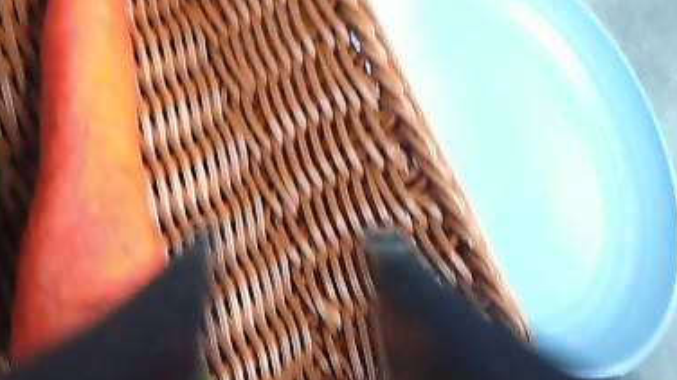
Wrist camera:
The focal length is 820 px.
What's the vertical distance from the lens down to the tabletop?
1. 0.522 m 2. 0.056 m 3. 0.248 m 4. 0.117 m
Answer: 3.
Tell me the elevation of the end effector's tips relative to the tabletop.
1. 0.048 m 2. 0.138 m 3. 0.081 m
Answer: 2.
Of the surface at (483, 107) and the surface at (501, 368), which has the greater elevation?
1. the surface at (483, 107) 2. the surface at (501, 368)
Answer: 2.
